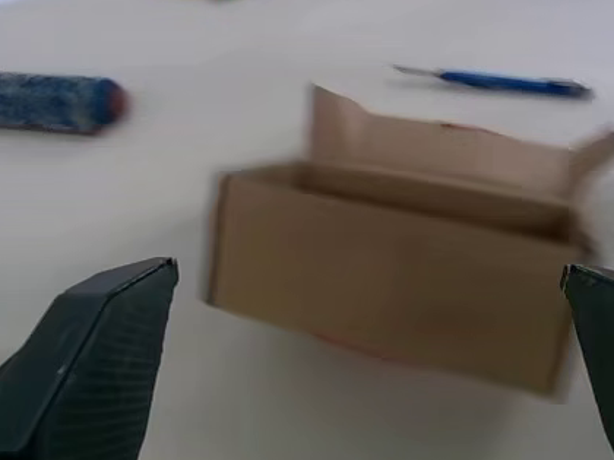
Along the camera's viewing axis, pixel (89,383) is 6.7 cm out.
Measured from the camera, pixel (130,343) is 8.0 cm away.
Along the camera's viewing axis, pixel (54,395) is 6.1 cm out.
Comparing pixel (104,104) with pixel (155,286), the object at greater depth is pixel (104,104).
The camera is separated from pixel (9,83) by 46.8 cm.
